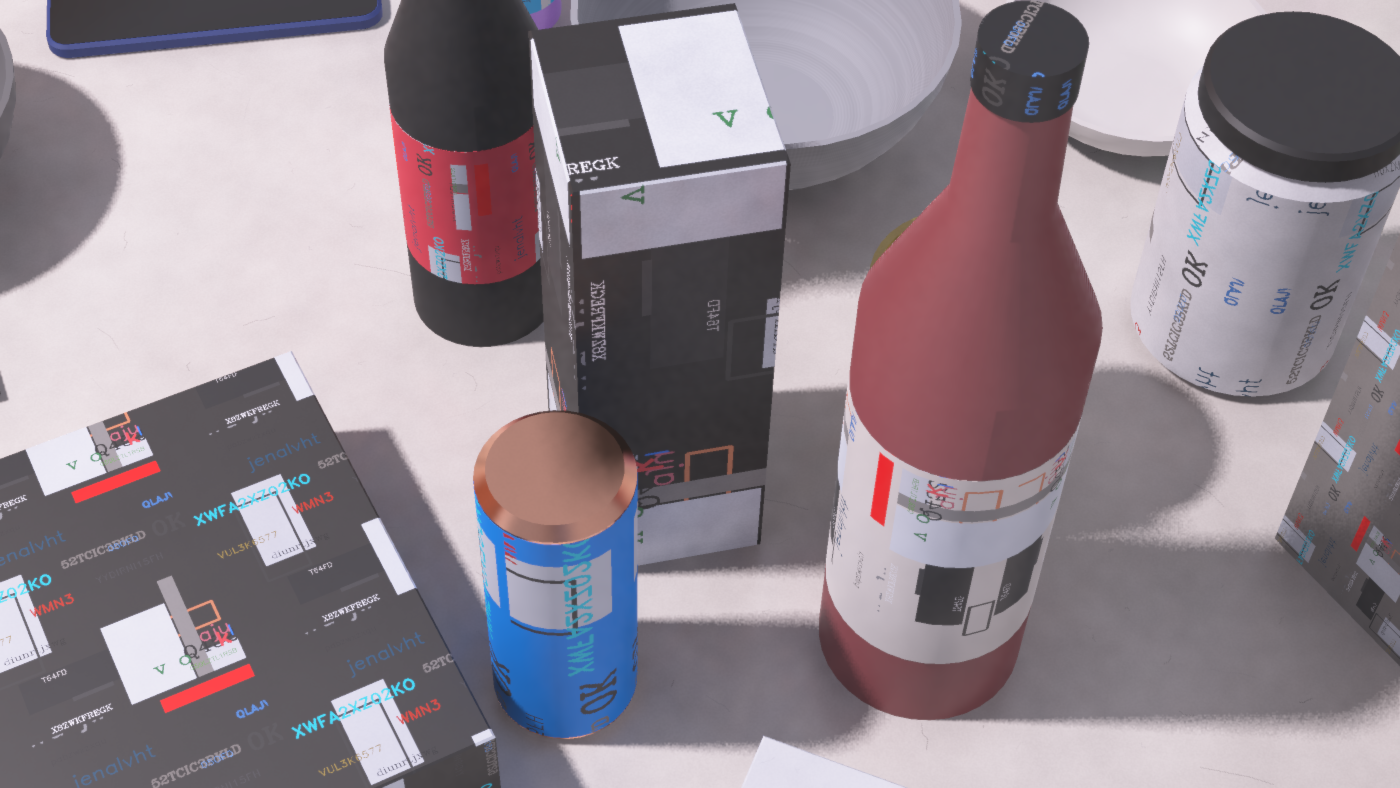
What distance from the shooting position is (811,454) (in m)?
0.870

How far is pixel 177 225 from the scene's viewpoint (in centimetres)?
93.8

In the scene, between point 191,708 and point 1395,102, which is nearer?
point 191,708

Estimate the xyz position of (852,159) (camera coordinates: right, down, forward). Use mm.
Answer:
(64, -98, 903)

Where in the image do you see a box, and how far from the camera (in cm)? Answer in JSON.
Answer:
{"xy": [664, 259], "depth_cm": 69.7}

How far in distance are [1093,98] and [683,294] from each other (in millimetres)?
352

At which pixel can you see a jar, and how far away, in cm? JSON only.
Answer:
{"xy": [1270, 203], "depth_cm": 80.0}

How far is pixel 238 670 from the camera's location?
0.741 meters

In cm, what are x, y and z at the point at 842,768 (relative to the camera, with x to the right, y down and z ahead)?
(4.8, 12.7, 73.2)

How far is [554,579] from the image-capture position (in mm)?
700

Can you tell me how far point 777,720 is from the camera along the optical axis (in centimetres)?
79.4

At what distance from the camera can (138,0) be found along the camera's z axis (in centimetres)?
101.4

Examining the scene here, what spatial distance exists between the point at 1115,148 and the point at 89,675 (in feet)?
1.597

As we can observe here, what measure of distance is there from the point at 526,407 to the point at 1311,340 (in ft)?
1.037

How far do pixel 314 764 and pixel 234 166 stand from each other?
1.110 feet

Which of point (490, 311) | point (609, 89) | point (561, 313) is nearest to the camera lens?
point (609, 89)

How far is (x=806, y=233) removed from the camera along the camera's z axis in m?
0.943

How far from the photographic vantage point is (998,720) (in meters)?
0.796

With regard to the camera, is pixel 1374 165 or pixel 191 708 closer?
pixel 191 708
